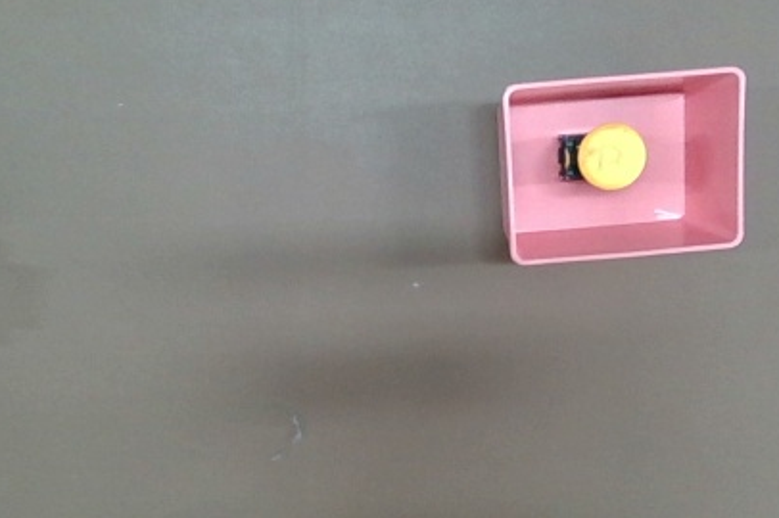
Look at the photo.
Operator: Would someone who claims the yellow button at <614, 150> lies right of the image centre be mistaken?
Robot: no
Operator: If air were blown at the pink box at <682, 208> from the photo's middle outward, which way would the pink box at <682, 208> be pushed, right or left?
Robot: right
